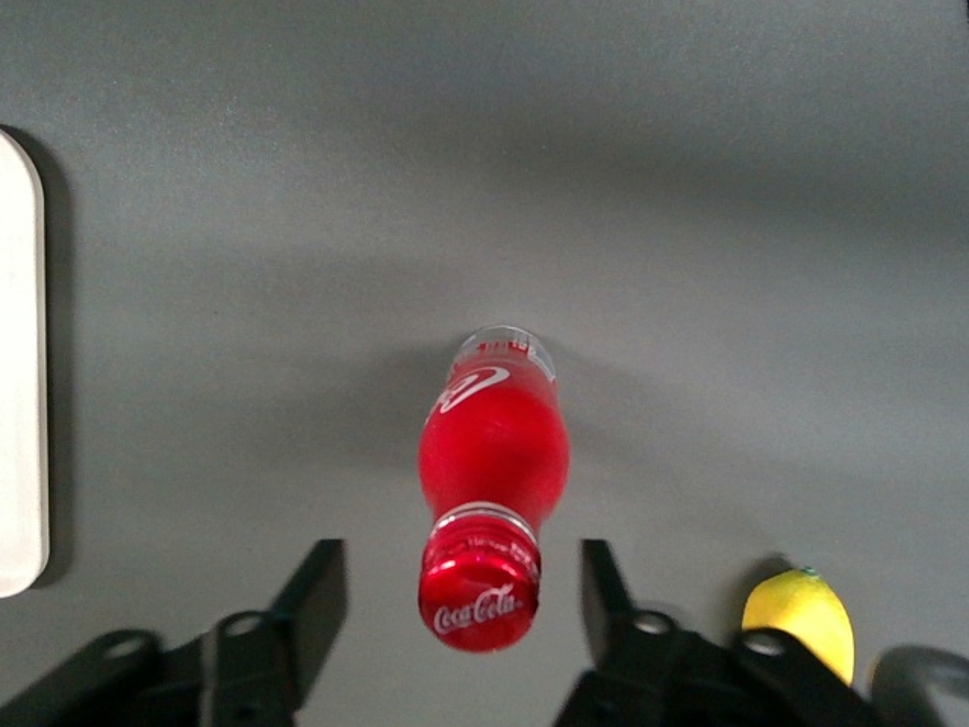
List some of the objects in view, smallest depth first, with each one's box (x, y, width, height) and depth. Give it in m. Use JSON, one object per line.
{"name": "red Coca-Cola bottle", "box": [418, 326, 151, 325], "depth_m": 0.153}
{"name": "yellow lemon", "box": [742, 568, 112, 117], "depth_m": 0.289}
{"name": "white tray", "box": [0, 130, 48, 467], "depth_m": 0.308}

